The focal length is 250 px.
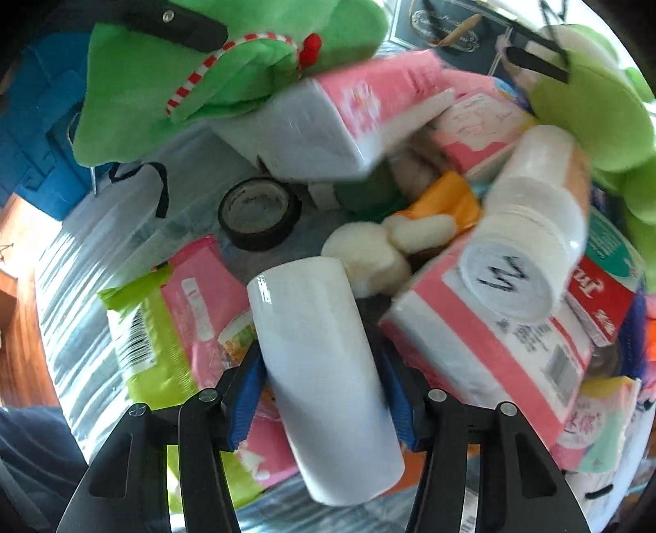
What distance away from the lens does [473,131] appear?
119 millimetres

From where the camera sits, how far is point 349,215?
0.180 metres

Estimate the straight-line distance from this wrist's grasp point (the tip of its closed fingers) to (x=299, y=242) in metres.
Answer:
0.078

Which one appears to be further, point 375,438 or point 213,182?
point 213,182

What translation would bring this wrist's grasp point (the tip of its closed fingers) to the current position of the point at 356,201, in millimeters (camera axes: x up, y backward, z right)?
(89, -35, 22)

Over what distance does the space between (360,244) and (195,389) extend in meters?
0.104

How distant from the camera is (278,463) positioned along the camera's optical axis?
0.304 feet

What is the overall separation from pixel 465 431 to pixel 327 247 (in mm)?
106

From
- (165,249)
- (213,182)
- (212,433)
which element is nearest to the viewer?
(212,433)

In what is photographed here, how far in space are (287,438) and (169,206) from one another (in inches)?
7.76

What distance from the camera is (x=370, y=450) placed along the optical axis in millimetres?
82

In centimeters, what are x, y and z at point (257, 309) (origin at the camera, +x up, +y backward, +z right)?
(-1.2, -10.1, -2.7)

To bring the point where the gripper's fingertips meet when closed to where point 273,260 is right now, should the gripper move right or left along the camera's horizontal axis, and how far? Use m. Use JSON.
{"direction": "left", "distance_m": 0.034}

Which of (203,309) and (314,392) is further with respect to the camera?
(203,309)

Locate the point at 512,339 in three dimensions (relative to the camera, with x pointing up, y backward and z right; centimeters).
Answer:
(-2.6, -8.5, 8.2)

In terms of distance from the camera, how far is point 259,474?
8.9 cm

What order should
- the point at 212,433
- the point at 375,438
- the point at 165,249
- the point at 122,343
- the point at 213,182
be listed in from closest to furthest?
1. the point at 212,433
2. the point at 375,438
3. the point at 122,343
4. the point at 165,249
5. the point at 213,182

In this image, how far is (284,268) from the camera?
9.7cm

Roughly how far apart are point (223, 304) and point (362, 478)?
103mm

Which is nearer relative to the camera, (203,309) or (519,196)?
(519,196)

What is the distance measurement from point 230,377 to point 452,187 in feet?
0.463

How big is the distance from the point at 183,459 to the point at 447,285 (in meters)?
0.111

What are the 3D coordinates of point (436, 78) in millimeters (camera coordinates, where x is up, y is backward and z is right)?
(128, -110, 72)

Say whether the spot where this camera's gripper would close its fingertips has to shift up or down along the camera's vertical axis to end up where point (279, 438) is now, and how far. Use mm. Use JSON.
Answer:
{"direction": "down", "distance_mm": 35}

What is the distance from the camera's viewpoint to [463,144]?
0.398 ft

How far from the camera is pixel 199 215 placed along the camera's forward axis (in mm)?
179

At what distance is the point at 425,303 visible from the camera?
9.7cm
